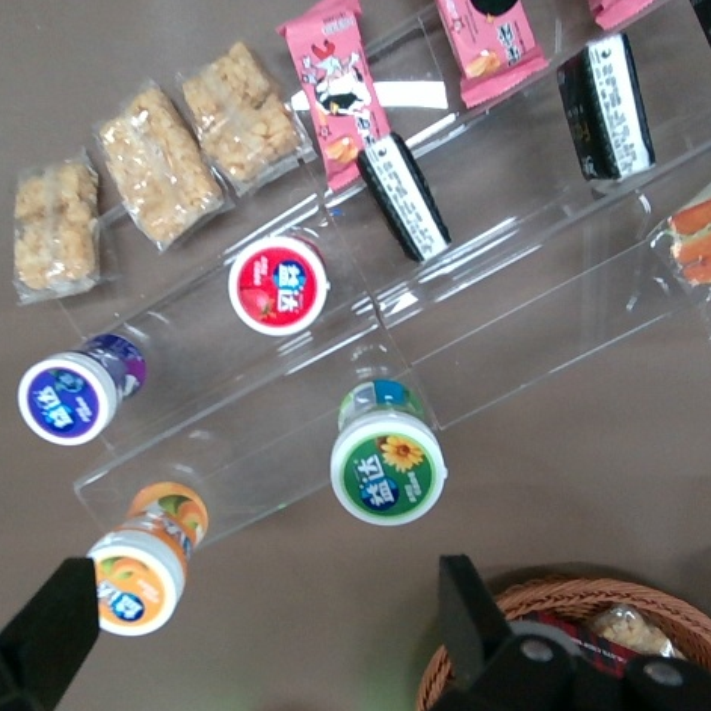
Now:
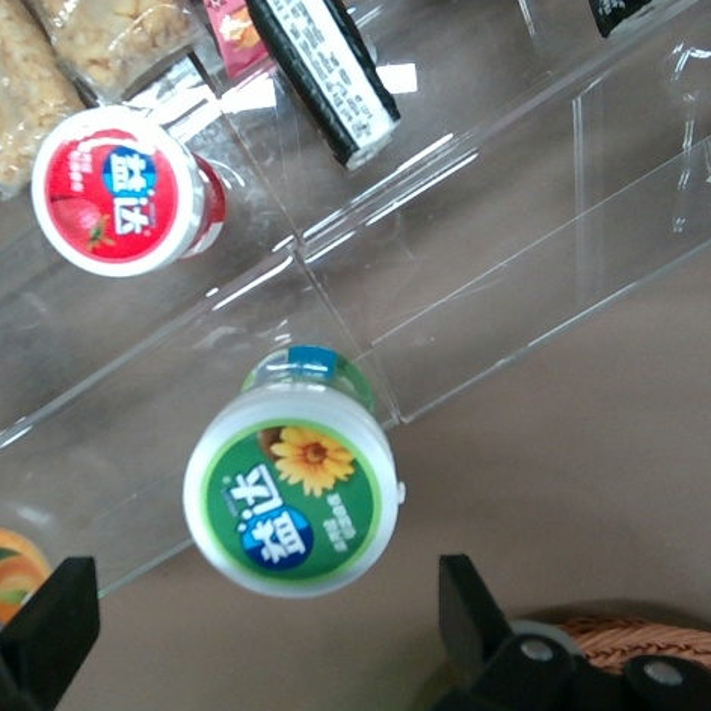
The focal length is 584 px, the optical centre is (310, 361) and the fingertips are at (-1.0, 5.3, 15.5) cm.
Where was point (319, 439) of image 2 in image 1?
[406, 443]
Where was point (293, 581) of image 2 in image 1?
[386, 516]
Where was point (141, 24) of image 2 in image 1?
[271, 143]
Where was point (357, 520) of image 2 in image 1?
[422, 486]
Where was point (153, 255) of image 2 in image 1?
[298, 324]
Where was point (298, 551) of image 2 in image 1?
[390, 500]
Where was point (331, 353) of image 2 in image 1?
[400, 386]
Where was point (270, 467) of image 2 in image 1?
[379, 456]
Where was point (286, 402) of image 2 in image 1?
[390, 423]
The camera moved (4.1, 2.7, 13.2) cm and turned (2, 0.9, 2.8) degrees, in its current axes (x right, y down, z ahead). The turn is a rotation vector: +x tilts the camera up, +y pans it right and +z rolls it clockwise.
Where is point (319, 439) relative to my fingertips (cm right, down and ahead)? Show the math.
Match in image 1: (406, 443)
Lens distortion: small
With the camera's turn undone = (406, 443) rotated by (-2, -0.9, -2.8) degrees = (401, 459)
Shift in x = 401 - 319 = 82 px
Pixels from centre = 401 - 310 = 91 px
Depth = (focal length · move right - pixels from centre · move ahead) / shift = (584 · 4.1 - 91 · 13.2) / 82 = (2394.4 - 1201.2) / 82 = 1193.2 / 82 = 14.6 cm
Right of the camera = (x - centre x) · depth / focal length = (319 - 310) · 14.6 / 584 = 0.2 cm
Down from the camera = (y - centre y) · depth / focal length = (439 - 361) · 14.6 / 584 = 1.9 cm
Offset = (right, down, depth) - fingertips = (0.2, 1.9, 14.6) - (-1.0, 5.3, 15.5) = (1.2, -3.4, -0.9) cm
Between the fingers? no
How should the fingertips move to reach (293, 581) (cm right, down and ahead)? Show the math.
Match in image 1: (386, 516)
Lens distortion: small
With the camera's turn undone = (386, 516) rotated by (-2, -0.9, -2.8) degrees = (385, 534)
Shift in x = 385 - 293 = 92 px
Pixels from centre = 385 - 310 = 75 px
Depth = (focal length · move right - pixels from centre · move ahead) / shift = (584 · 4.1 - 75 · 13.2) / 92 = (2394.4 - 990) / 92 = 1404.4 / 92 = 15.3 cm
Right of the camera = (x - centre x) · depth / focal length = (293 - 310) · 15.3 / 584 = -0.4 cm
Down from the camera = (y - centre y) · depth / focal length = (581 - 361) · 15.3 / 584 = 5.8 cm
Offset = (right, down, depth) - fingertips = (-0.4, 5.8, 15.3) - (-1.0, 5.3, 15.5) = (0.6, 0.5, -0.2) cm
Between the fingers? yes
